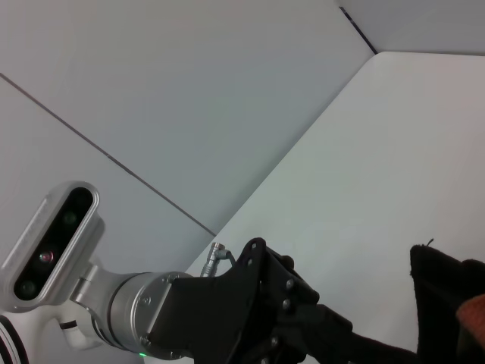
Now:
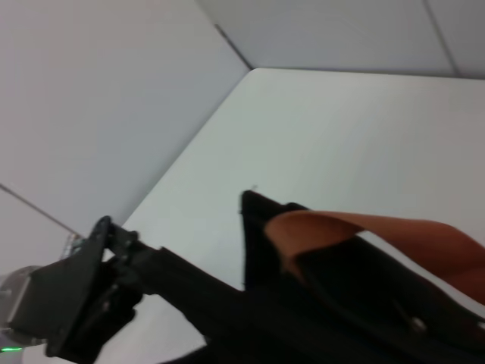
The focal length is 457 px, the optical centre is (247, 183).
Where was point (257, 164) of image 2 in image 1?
[383, 158]
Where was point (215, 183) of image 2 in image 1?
[334, 177]
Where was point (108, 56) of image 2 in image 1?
[229, 43]
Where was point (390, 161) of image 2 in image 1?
out of view
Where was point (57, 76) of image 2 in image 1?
[180, 63]
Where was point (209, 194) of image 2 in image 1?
[327, 188]
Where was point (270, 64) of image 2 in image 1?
[400, 46]
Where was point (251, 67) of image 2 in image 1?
[375, 51]
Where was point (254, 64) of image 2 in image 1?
[379, 48]
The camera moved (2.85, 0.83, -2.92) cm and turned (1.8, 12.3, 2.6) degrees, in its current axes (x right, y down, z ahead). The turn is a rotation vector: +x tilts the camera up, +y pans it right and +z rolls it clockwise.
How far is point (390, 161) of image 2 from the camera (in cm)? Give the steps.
In image 1: out of view, so can't triangulate
Depth ≈ 47.8 cm
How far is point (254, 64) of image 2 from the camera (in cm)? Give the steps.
In image 1: (379, 48)
Lens distortion: small
Without the rotation = (379, 48) rotated by (-1.8, -12.3, -2.6) degrees = (271, 65)
Disparity in x = 271 − 254 = 17 px
Pixels from centre = 271 − 247 = 24 px
Depth = (focal length × move right − pixels from centre × move ahead) / disparity = (457 × 2.85 − 24 × (-2.92)) / 17 = (1302.45 − (-70.08)) / 17 = 1372.53 / 17 = 80.7 cm
